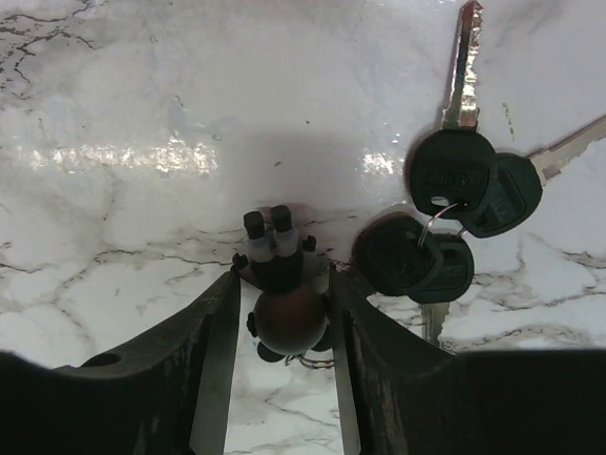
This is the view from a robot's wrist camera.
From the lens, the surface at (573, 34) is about 119 mm away.
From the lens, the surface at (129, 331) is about 170 mm away.
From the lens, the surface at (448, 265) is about 149 mm away.
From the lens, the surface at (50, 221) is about 145 mm away.
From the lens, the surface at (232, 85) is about 125 mm away.
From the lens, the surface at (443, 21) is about 117 mm away.
